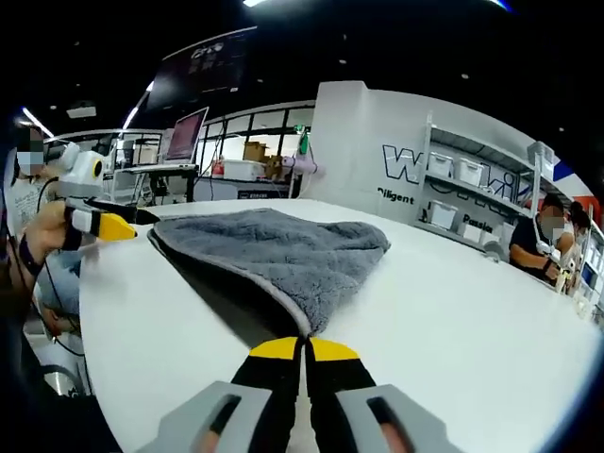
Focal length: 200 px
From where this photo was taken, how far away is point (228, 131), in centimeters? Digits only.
438.1
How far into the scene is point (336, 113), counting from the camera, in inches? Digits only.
104.1
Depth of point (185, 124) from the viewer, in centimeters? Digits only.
67.1
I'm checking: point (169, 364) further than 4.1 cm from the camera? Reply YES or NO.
YES.
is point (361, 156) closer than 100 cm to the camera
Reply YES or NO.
NO.
